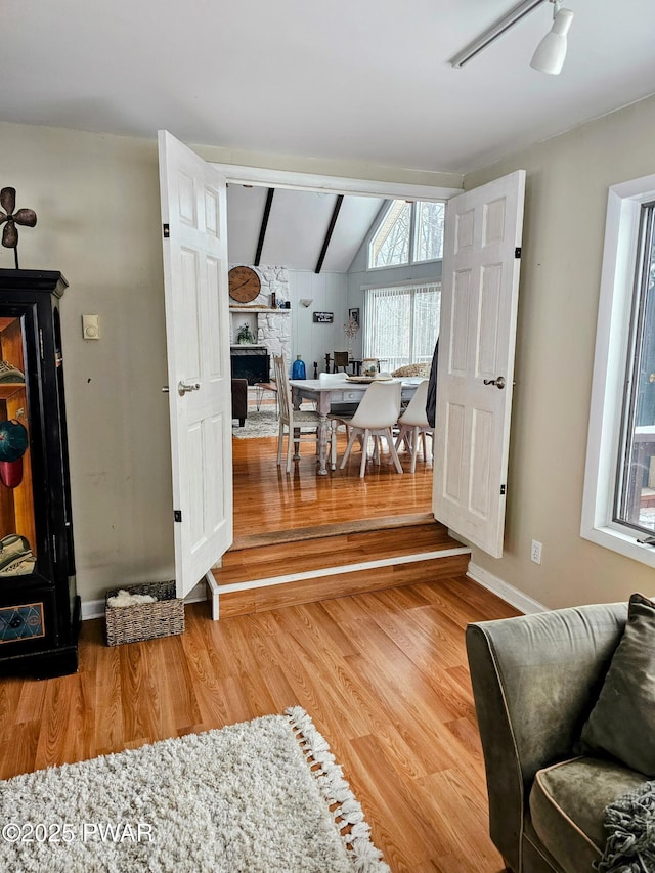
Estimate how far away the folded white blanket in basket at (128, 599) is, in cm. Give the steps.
Edge pixels: (107, 598), (156, 598)
Actual size ≈ 24.5 cm
Apparent size = 156 - 107 = 49 px
Focal length ≈ 580 px
Depth = focal length × actual size / apparent size = 580 × 24.5 / 49 = 290.0 cm
